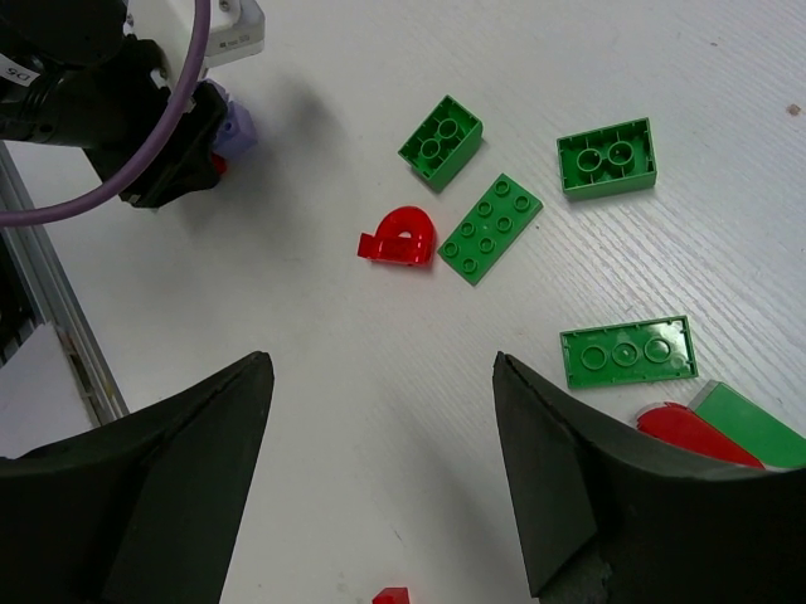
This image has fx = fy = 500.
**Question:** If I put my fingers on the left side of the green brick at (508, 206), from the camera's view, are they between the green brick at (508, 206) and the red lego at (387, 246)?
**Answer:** Yes

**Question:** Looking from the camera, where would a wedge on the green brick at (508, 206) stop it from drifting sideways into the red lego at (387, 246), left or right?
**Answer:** Left

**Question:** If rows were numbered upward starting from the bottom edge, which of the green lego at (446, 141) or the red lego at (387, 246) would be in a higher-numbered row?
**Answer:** The green lego

